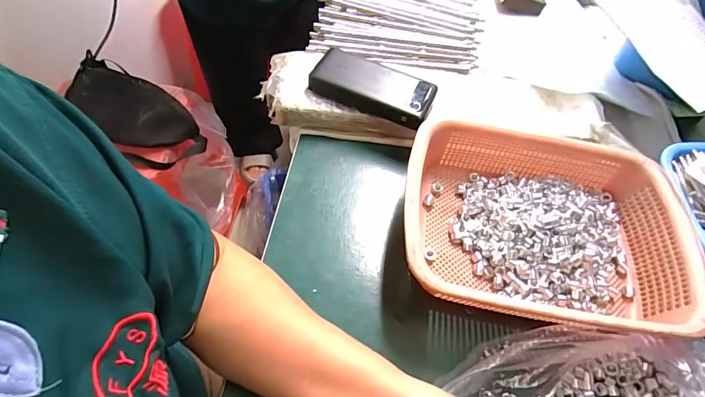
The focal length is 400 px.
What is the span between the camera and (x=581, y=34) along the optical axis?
69.3 cm

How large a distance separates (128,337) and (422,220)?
0.319m

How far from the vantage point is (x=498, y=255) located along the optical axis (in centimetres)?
42.2

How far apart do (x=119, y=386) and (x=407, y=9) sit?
0.572m

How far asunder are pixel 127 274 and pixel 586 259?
0.427m

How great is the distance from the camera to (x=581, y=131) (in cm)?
52.5

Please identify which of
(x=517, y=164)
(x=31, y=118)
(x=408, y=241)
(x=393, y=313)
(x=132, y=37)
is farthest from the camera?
(x=132, y=37)

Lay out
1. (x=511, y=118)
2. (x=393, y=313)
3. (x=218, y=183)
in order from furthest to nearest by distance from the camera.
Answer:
(x=218, y=183) > (x=511, y=118) > (x=393, y=313)

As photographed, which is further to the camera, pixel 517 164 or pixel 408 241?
pixel 517 164

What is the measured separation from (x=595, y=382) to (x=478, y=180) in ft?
0.784

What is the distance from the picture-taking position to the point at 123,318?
209mm

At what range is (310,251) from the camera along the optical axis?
1.418 ft

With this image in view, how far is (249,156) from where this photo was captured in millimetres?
1258

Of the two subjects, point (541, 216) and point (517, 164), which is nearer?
point (541, 216)

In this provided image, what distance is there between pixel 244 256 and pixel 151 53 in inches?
54.39

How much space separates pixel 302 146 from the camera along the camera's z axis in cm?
51.0

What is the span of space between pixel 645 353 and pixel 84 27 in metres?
1.068

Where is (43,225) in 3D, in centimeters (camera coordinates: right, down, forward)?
(-12.7, 1.1, 16.7)

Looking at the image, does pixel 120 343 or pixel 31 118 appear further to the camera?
pixel 120 343

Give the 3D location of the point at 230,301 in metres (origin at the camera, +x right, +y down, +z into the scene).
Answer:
(-0.099, 0.084, 0.325)

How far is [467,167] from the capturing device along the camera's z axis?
0.495 metres

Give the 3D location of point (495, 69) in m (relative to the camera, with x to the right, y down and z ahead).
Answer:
(0.211, -0.190, 0.576)

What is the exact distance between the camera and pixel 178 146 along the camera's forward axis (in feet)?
2.605
